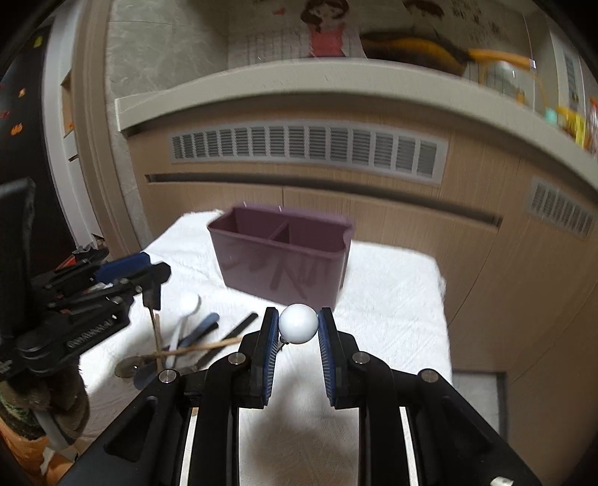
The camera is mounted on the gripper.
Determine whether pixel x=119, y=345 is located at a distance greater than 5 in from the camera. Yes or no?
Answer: yes
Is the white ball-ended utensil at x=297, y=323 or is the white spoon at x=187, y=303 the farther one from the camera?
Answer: the white spoon
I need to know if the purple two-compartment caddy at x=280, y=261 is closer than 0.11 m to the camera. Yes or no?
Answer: no
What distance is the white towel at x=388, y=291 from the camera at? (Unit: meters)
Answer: 0.331 m
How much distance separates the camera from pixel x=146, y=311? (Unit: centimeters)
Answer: 29.6 cm
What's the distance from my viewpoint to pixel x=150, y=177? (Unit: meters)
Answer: 0.544 m
